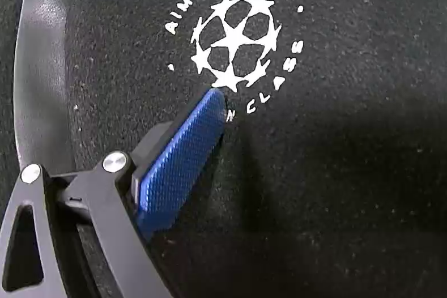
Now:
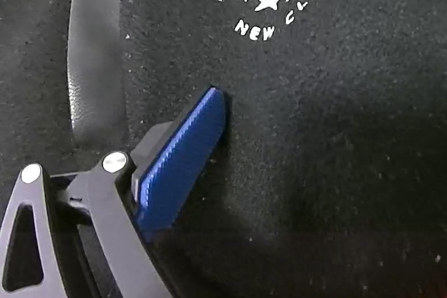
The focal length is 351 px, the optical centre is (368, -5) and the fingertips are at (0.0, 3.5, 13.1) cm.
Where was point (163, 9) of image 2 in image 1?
[111, 79]
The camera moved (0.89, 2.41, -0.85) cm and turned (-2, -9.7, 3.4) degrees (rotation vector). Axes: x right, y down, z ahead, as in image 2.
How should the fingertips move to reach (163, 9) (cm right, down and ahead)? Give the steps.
Match in image 1: (111, 79)
Lens distortion: too large to triangulate
Estimated depth ~ 11.3 cm
Right of the camera ~ -7.6 cm
Down from the camera ~ 0.5 cm
Offset = (right, down, depth) - fingertips = (-7.6, 0.5, 11.3) - (0.0, 3.5, 13.1) = (-7.6, -3.0, -1.8) cm
Would the fingertips close on that exact spot? no
